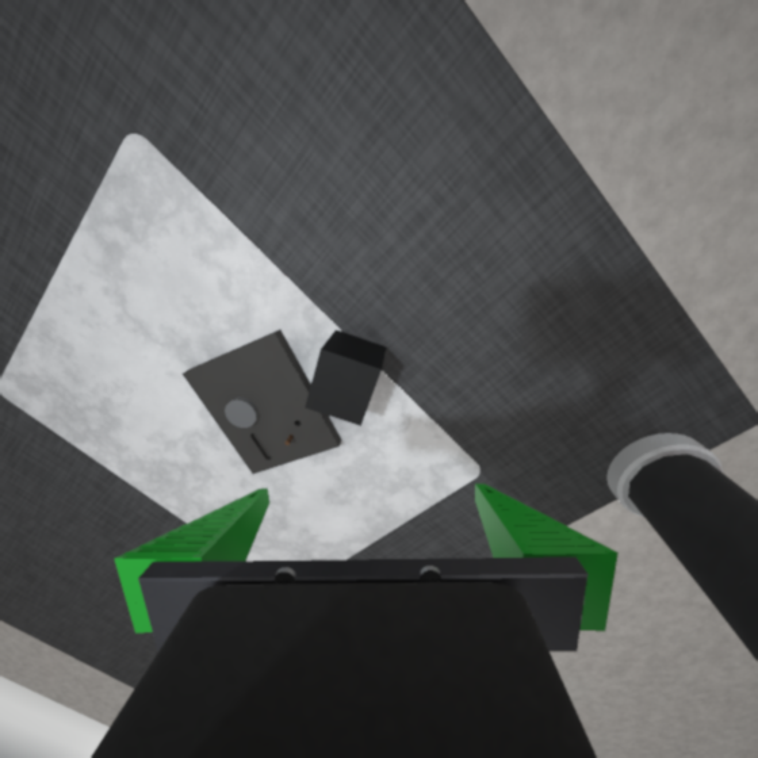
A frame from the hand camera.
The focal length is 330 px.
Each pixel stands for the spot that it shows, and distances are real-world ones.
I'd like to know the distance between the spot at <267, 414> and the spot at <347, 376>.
11.8 cm.
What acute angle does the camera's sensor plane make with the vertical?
65 deg.
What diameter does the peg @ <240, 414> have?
3.1 cm.
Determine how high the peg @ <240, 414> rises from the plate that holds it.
0.6 cm.
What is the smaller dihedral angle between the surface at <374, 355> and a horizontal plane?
90 deg.
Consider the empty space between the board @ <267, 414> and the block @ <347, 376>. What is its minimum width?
1.1 cm.
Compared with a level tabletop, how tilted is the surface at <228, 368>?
0 deg.
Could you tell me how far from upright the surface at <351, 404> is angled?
90 deg.
